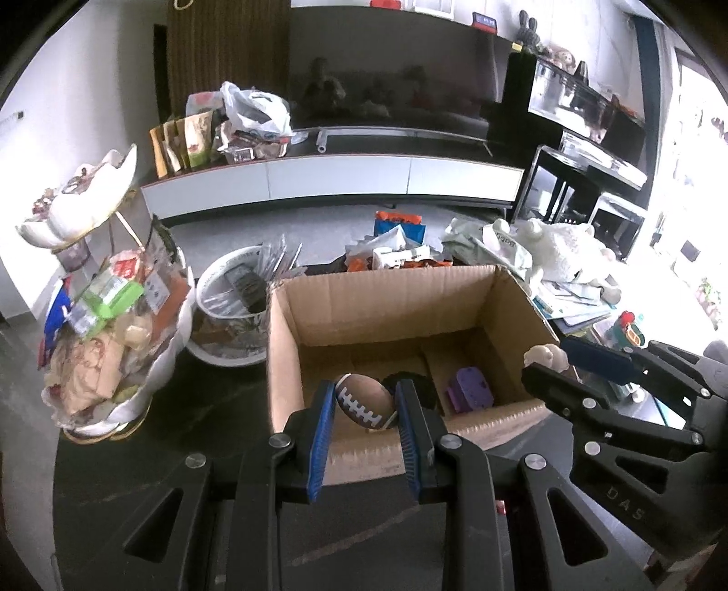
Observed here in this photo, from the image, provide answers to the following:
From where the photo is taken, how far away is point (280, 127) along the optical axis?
40.38 inches

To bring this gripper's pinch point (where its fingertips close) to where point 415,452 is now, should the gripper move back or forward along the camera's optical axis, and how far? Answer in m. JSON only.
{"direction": "back", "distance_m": 0.055}

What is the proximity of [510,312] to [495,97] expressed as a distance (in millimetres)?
1613

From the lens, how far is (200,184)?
39.99 inches

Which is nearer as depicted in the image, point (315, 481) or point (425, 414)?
point (315, 481)

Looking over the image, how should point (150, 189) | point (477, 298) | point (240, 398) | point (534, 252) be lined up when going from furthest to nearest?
point (150, 189)
point (534, 252)
point (240, 398)
point (477, 298)

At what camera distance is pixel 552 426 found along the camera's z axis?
0.970ft

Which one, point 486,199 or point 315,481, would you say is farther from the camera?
point 486,199

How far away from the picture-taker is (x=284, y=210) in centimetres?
144.8

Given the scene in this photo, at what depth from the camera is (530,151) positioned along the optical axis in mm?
1128

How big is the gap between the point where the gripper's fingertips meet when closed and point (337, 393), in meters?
0.020

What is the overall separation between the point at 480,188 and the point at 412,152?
16.03 inches

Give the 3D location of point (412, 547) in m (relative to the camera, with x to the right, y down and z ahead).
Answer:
(0.048, 0.232, 0.209)

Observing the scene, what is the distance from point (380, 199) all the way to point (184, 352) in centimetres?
115.5

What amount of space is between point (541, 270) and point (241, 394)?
1.648 ft

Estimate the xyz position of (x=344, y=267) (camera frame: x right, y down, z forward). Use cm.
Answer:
(-2.8, -6.5, 37.8)

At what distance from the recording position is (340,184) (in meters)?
1.174

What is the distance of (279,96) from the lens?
101.4cm

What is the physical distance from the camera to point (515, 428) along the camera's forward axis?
187 millimetres

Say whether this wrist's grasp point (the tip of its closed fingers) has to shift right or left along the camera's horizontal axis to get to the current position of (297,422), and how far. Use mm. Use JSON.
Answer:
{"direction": "left", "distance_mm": 23}

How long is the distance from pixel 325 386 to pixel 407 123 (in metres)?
1.552

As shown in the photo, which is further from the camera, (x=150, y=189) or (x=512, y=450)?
(x=150, y=189)

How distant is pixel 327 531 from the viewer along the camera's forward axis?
218 mm

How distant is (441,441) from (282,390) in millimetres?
133

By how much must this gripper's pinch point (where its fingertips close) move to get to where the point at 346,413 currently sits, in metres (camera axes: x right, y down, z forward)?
(-0.007, 0.005, -0.020)

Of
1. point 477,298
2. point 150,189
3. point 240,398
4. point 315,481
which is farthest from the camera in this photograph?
point 150,189

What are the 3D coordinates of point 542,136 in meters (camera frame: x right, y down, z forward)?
(0.915, -0.926, 1.009)
